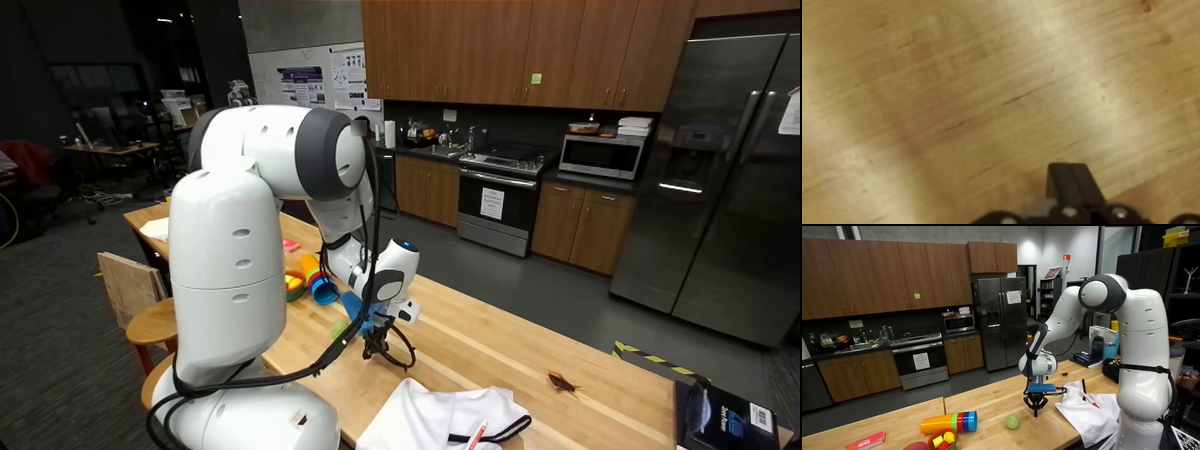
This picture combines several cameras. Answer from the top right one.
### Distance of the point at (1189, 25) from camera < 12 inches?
yes

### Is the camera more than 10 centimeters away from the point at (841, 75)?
yes

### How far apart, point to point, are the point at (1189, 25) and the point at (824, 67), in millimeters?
around 167 millimeters

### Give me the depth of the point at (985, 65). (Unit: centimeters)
around 19.4 centimeters

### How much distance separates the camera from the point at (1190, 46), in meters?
around 0.205 meters

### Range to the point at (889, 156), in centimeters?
around 18.7 centimeters

